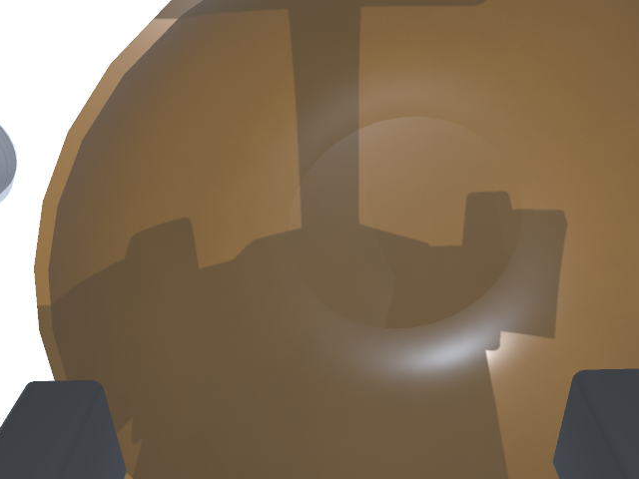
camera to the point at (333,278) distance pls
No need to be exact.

Looks like 206 mm.

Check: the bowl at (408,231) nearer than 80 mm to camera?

No

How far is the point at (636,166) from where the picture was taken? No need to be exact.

I'd say 174 mm.

